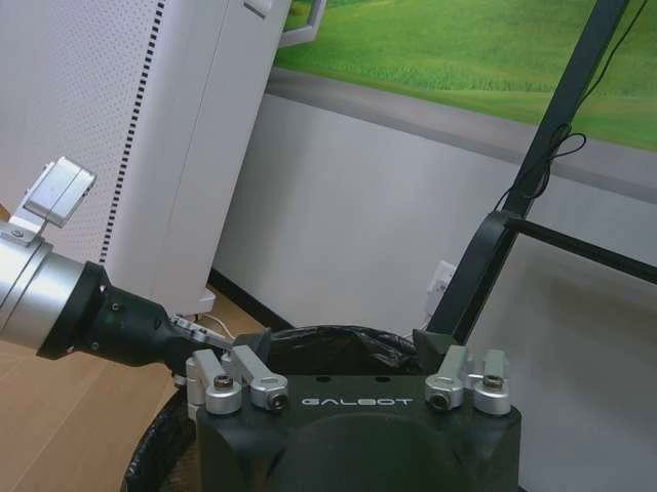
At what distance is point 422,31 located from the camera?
980 millimetres

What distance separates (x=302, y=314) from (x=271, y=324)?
12.0cm

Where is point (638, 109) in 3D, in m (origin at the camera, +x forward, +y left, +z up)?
(0.730, -0.576, 0.255)

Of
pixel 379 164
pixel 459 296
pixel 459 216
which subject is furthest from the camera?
pixel 379 164

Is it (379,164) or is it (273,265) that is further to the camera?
(273,265)

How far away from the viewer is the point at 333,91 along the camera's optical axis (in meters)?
1.13

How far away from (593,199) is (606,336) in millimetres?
263

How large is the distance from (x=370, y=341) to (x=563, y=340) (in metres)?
0.64

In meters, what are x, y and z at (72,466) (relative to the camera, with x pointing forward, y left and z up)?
(0.623, 0.393, -0.343)

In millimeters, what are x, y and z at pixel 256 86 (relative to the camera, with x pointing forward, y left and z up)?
(932, 157, 377)

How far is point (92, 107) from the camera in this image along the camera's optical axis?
877 millimetres

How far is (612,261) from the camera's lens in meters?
0.52

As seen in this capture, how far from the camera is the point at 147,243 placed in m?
0.88

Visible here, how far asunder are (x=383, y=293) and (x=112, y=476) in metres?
0.68

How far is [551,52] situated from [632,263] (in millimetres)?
531

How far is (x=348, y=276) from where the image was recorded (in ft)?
3.61

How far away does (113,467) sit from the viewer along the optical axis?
64.7 centimetres

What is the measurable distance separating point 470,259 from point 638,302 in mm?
353

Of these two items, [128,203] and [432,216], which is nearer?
[128,203]

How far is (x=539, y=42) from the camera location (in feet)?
2.71

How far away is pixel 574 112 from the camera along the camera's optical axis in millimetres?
677

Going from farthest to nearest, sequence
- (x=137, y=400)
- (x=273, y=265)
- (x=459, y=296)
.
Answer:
(x=273, y=265) → (x=137, y=400) → (x=459, y=296)

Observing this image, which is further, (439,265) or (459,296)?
(439,265)
